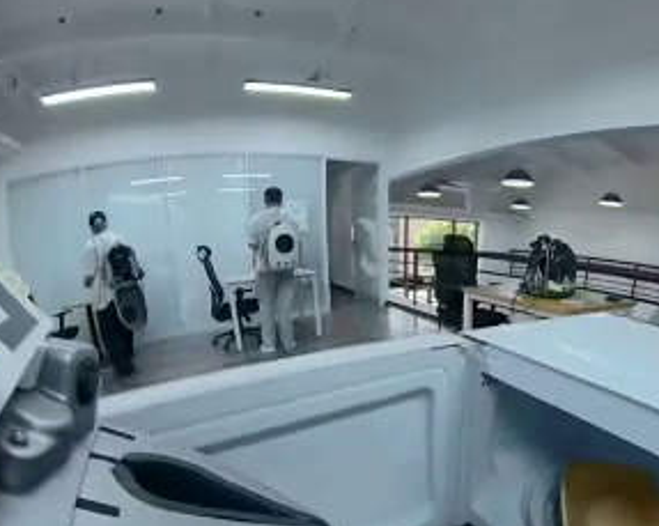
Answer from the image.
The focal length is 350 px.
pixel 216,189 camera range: 16.6 feet.
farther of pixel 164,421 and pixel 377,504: Pixel 377,504.
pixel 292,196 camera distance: 17.6 feet.
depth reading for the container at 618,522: 0.7 feet.
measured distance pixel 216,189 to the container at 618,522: 17.5 feet.
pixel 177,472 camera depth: 0.4 feet.
